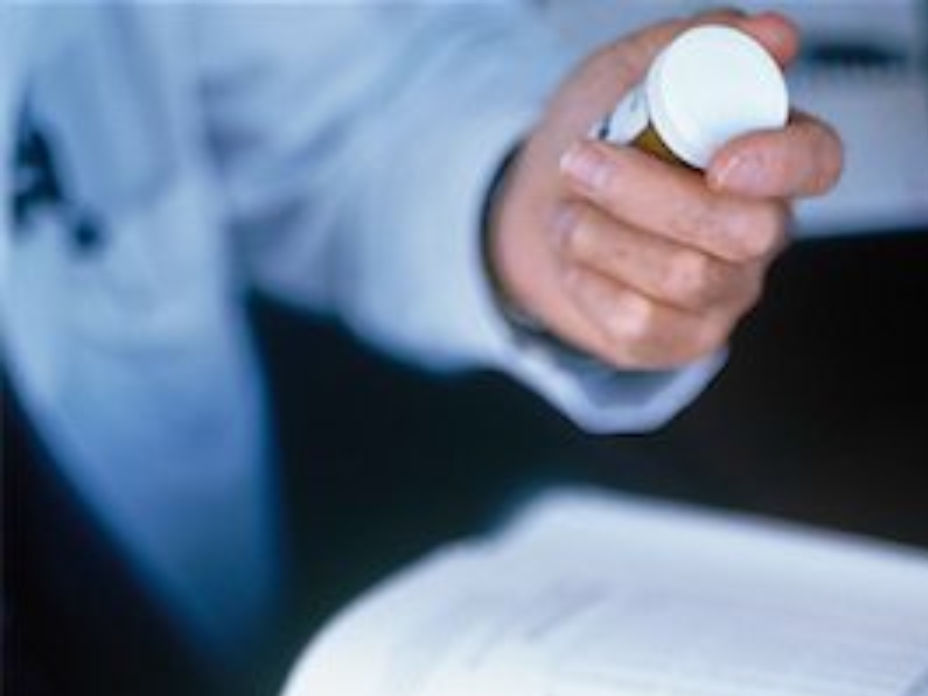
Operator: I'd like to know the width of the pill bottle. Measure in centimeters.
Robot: 3.4 cm
